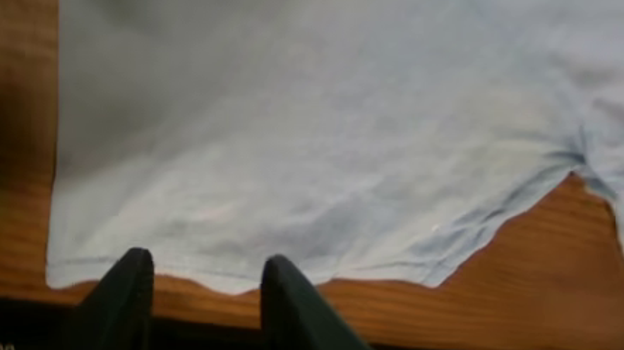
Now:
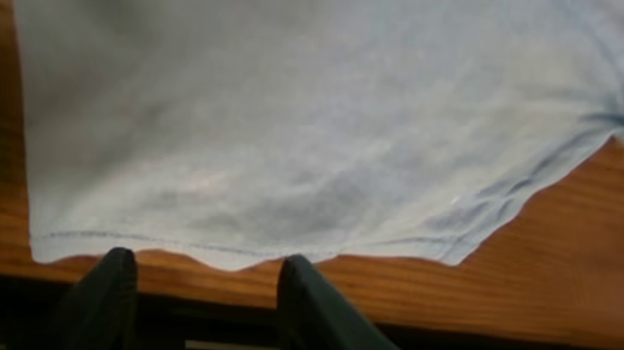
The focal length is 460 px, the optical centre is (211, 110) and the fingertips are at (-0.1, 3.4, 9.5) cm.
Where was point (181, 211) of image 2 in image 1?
[190, 239]
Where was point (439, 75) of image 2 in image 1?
[423, 118]
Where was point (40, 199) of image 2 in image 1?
[59, 228]
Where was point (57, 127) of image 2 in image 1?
[83, 164]
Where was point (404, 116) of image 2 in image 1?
[393, 153]
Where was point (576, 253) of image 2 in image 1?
[542, 274]
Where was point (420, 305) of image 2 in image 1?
[402, 324]
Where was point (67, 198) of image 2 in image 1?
[85, 227]
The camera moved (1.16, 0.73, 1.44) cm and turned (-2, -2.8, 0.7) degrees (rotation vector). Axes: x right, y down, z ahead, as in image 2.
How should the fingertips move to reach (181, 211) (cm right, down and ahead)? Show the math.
Same point in image 1: (190, 239)
Lens distortion: small
With the camera's turn undone = (190, 239) rotated by (2, 2.8, -0.7) degrees = (214, 222)
Shift in x = 214 - 181 = 33 px
Pixels from centre = 214 - 211 = 3 px
Depth = (focal length * move right - pixels from centre * move ahead) / shift = (460 * 1.16 - 3 * 1.44) / 33 = (533.6 - 4.32) / 33 = 529.28 / 33 = 16.0 cm
Right of the camera = (x - centre x) * depth / focal length = (181 - 211) * 16.0 / 460 = -1.0 cm
Down from the camera = (y - centre y) * depth / focal length = (211 - 110) * 16.0 / 460 = 3.5 cm
From the fingertips = (right, down, depth) - fingertips = (-1.0, 3.5, 16.0) - (-0.1, 3.4, 9.5) = (-0.9, 0.1, 6.5) cm
Between the fingers? no
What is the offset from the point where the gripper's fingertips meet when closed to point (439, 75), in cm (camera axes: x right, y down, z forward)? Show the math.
Same point in image 1: (423, 118)
Lens distortion: small
With the camera's turn undone = (423, 118) rotated by (2, 2.8, -0.7) degrees = (451, 99)
Shift in y = 99 - 75 = 24 px
Pixels from centre = 99 - 110 = -11 px
Depth = (focal length * move down - pixels from centre * move ahead) / shift = (460 * 0.73 - (-11) * 1.44) / 24 = (335.8 - (-15.84)) / 24 = 351.64 / 24 = 14.7 cm
Right of the camera = (x - centre x) * depth / focal length = (439 - 211) * 14.7 / 460 = 7.3 cm
Down from the camera = (y - centre y) * depth / focal length = (75 - 110) * 14.7 / 460 = -1.1 cm
From the fingertips = (right, down, depth) - fingertips = (7.3, -1.1, 14.7) - (-0.1, 3.4, 9.5) = (7.4, -4.5, 5.2) cm
Between the fingers? no
